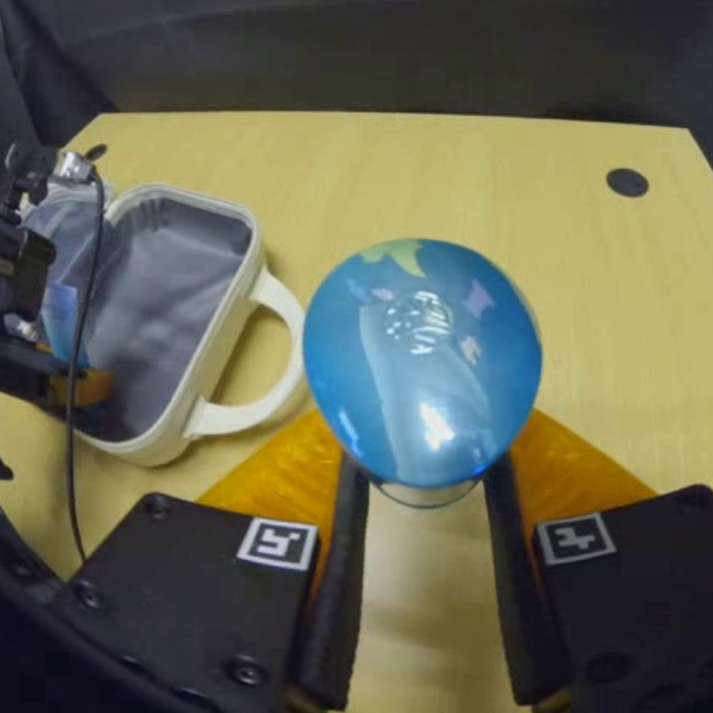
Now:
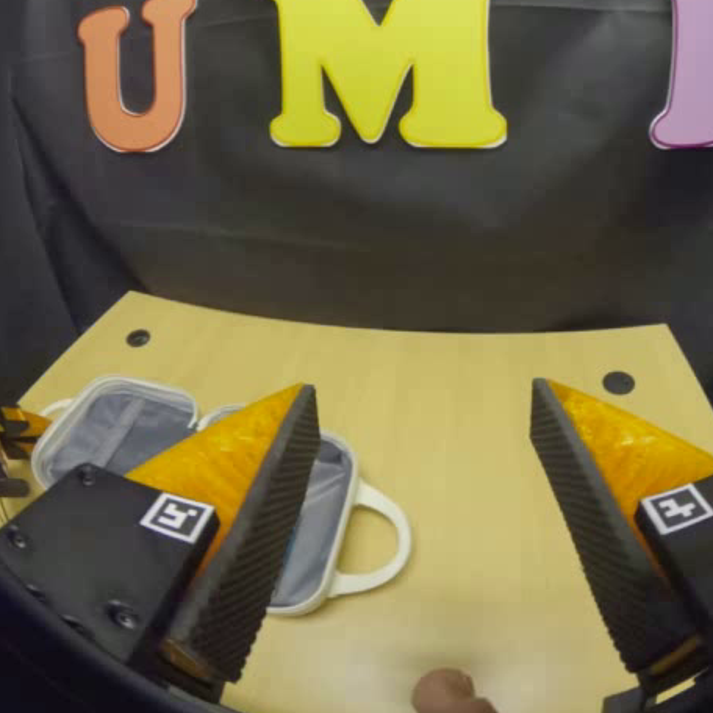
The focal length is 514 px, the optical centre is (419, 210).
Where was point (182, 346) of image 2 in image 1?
[134, 151]
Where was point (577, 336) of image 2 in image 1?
[578, 126]
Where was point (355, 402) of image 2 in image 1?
[296, 182]
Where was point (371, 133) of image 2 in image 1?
out of view
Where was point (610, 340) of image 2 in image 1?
[618, 134]
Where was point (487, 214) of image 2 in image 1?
out of view
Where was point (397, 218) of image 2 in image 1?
out of view
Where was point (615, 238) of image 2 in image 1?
out of view
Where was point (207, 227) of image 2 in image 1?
[162, 12]
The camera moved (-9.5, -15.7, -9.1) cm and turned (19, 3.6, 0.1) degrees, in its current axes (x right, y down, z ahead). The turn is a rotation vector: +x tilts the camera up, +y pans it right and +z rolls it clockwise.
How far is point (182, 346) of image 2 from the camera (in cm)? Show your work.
Match in image 1: (134, 151)
Lens distortion: too large to triangulate
Depth ≈ 82.2 cm
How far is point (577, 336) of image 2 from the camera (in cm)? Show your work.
Match in image 1: (578, 126)
Lens distortion: too large to triangulate
Depth ≈ 83.6 cm
